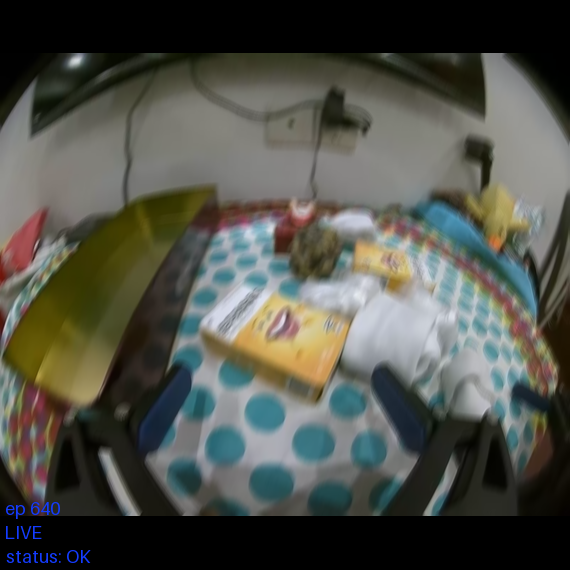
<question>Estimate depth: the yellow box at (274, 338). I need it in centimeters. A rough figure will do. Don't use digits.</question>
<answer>Thirteen centimetres.</answer>
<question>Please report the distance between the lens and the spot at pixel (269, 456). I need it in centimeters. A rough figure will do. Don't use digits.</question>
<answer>Ten centimetres.</answer>
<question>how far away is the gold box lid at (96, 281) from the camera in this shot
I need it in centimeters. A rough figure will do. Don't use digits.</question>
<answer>Twenty centimetres.</answer>
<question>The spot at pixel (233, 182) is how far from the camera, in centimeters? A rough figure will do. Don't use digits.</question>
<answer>Thirty-seven centimetres.</answer>
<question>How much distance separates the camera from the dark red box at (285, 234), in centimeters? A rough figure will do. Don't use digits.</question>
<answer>Twenty-three centimetres.</answer>
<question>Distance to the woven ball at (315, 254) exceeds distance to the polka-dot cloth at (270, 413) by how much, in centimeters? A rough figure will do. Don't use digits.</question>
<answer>Seven centimetres.</answer>
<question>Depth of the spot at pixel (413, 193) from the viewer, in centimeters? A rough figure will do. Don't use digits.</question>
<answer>Forty centimetres.</answer>
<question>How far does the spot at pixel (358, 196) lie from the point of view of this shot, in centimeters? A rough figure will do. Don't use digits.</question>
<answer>Forty-one centimetres.</answer>
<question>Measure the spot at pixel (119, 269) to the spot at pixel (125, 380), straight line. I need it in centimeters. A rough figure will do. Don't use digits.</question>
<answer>Twenty centimetres.</answer>
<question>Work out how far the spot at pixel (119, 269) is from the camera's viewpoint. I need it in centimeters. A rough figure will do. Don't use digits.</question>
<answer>Twenty-two centimetres.</answer>
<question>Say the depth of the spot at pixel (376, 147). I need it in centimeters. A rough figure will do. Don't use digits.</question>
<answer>Thirty-three centimetres.</answer>
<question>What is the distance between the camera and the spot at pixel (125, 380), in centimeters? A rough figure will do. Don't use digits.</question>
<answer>Nine centimetres.</answer>
